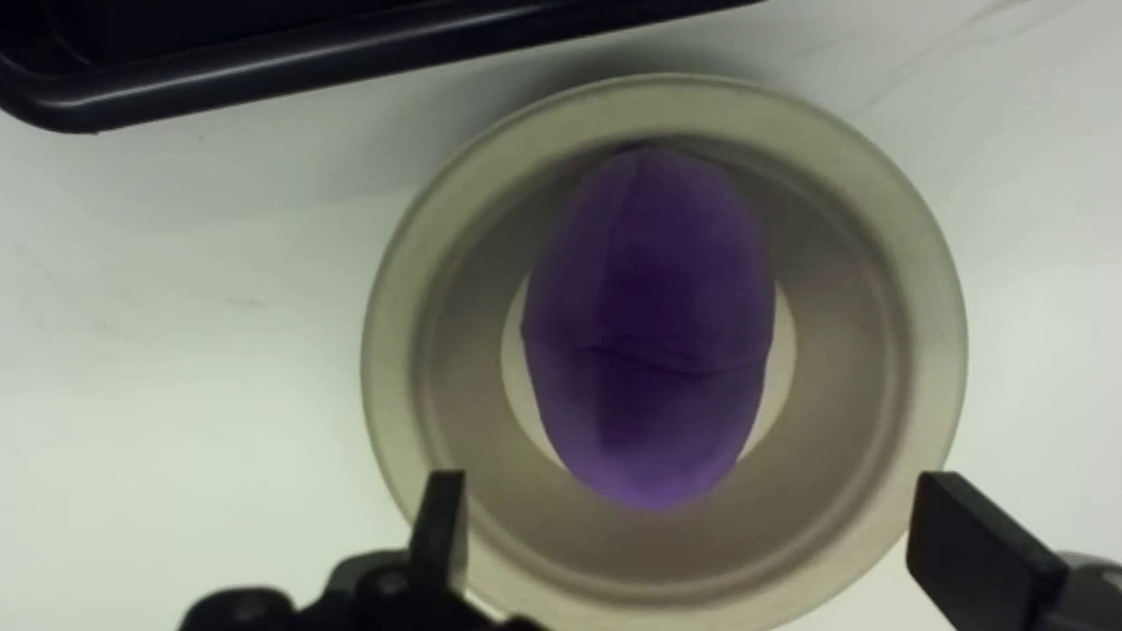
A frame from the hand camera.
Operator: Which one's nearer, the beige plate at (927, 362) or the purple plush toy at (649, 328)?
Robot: the purple plush toy
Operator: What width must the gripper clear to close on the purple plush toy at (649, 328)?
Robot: 58 millimeters
